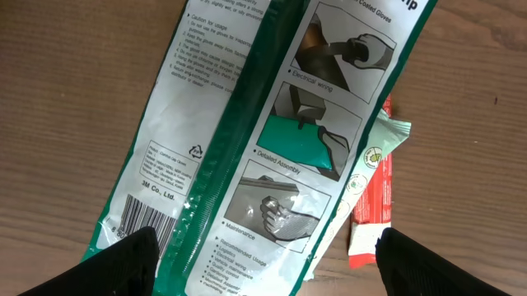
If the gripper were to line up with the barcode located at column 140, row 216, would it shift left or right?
left
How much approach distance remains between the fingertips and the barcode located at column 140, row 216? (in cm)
5.9
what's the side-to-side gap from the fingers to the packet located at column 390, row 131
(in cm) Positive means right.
+7.7
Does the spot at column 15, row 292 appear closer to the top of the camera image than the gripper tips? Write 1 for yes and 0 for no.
0
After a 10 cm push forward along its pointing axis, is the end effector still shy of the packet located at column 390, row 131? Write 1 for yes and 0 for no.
0
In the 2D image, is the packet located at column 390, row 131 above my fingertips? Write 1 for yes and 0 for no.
1
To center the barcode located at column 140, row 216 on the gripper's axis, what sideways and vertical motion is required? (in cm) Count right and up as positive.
[-7.7, -3.9]
